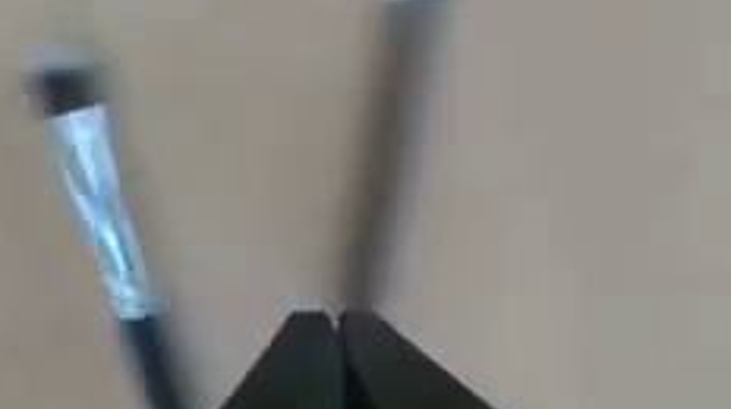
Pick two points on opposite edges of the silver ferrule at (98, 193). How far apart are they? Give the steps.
Actual size ≈ 4.2 cm
Endpoints: (76, 112), (132, 319)
Apparent size = √((132 − 76)² + (319 − 112)²) = 214 px
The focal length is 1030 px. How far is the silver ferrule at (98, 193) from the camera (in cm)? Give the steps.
Distance = focal length × actual size ÷ apparent size = 1030 × 4.2 ÷ 214 = 20.2 cm
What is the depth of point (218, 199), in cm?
20.1
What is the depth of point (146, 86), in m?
0.197
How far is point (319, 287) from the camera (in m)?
0.205
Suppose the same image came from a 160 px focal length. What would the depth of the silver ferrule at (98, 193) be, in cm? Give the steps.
Distance = focal length × actual size ÷ apparent size = 160 × 4.2 ÷ 214 = 3.1 cm
